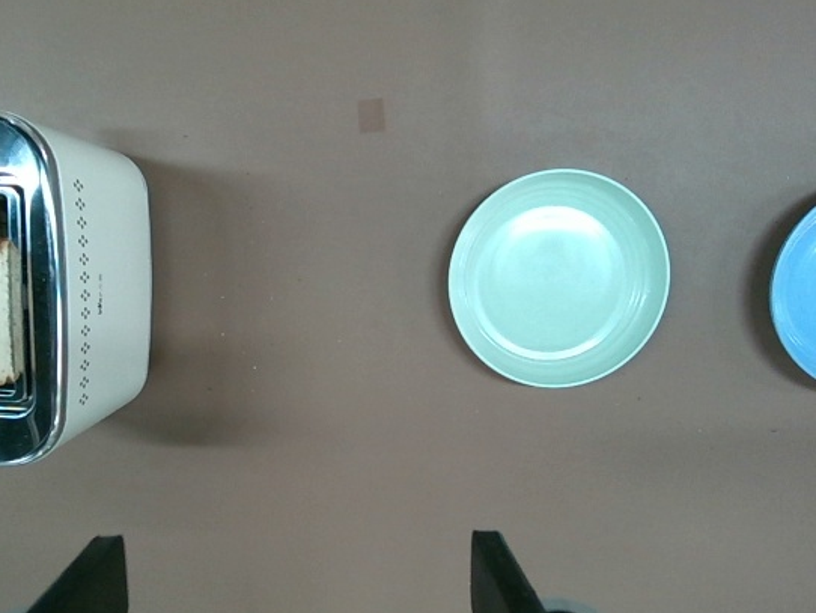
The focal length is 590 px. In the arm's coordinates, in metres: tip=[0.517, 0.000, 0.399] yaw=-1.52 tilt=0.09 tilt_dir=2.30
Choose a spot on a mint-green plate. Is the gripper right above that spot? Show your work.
Mint-green plate: pixel (557, 277)
Spot straight below the gripper: (358, 328)
Offset right in the picture: about 0.187 m
Offset up in the picture: about 0.047 m
Picture right, in the arm's axes = (cos(yaw), sin(yaw)) = (cos(-1.52), sin(-1.52)) = (0.051, -0.999)
Picture up, in the arm's axes = (-sin(yaw), cos(yaw)) = (0.999, 0.051)
Move = offset right * picture right + offset up * picture up = 0.187 * (0.051, -0.999) + 0.047 * (0.999, 0.051) = (0.056, -0.184) m
Target = tip + move = (0.517, 0.000) + (0.056, -0.184) = (0.573, -0.184) m
Distance to move = sqrt(0.056^2 + (-0.184)^2) = 0.192 m
Lined up (within 0.02 m)? 0.192 >= 0.02, so no
